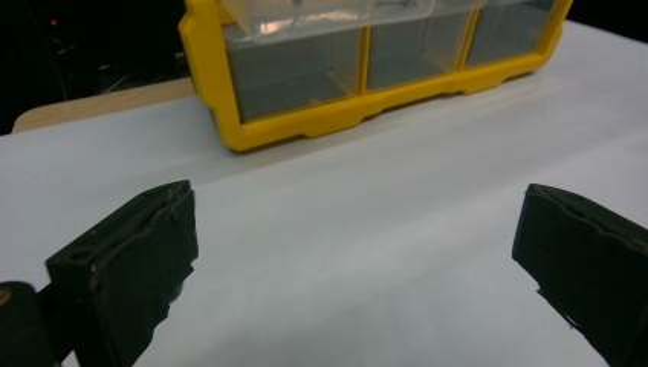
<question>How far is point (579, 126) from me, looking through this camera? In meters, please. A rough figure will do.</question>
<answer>0.33</answer>
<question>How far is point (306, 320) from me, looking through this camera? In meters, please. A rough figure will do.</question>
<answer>0.19</answer>
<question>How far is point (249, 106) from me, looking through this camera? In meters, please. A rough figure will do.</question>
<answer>0.27</answer>
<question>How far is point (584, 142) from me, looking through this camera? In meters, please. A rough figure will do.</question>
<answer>0.31</answer>
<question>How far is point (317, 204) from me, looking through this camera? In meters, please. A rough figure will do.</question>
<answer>0.25</answer>
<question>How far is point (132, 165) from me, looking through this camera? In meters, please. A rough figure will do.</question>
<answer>0.28</answer>
